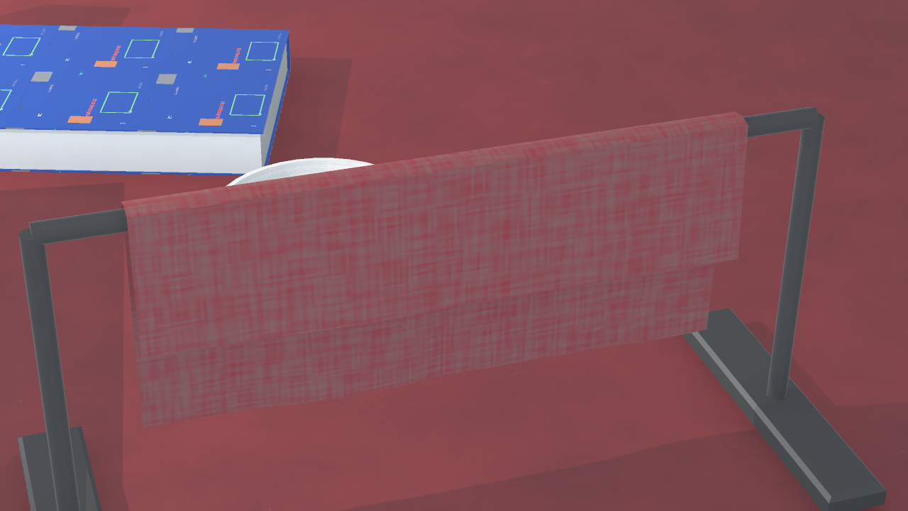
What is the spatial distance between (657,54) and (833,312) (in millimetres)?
339

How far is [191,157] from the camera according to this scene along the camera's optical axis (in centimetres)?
104.6

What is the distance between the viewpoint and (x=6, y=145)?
3.428 feet

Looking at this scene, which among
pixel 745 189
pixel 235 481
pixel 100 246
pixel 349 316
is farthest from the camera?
pixel 745 189

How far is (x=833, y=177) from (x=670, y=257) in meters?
0.331

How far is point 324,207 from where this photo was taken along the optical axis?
0.695 metres

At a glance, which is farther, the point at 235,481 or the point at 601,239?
the point at 235,481

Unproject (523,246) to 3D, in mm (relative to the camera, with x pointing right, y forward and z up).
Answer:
(30, 734, 4)

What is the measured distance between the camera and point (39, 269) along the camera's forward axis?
67.0 cm

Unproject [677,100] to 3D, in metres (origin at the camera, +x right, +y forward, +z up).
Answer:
(0.151, 1.148, 0.104)

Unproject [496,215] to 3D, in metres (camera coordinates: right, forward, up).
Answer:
(0.018, 0.723, 0.017)

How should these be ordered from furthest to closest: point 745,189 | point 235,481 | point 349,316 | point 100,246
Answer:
point 745,189
point 100,246
point 235,481
point 349,316

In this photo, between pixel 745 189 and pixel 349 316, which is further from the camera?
pixel 745 189

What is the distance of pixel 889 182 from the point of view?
3.458ft

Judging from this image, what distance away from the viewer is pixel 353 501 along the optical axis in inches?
30.97

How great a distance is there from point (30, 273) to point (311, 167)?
1.132ft

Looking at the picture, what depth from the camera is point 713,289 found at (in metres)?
0.946

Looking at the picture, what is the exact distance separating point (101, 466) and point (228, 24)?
516mm

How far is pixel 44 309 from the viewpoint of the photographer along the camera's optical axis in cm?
68.0

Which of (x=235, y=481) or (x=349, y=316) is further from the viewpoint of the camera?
(x=235, y=481)

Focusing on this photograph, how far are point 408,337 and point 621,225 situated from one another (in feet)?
0.353

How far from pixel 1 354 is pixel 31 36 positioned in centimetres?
33.7

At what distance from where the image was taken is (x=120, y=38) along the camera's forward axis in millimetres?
1150
